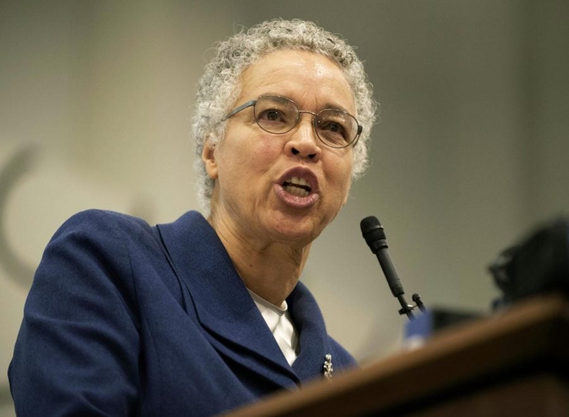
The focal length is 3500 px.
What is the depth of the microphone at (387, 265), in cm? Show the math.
Edges: (366, 216), (414, 316)
Physical size across the line of sight ≈ 10.2 cm
Size in the image = √((414 - 366)² + (316 - 216)²) = 111 px
Distance = focal length · physical size / size in the image = 3500 · 10.2 / 111 = 321.6 cm
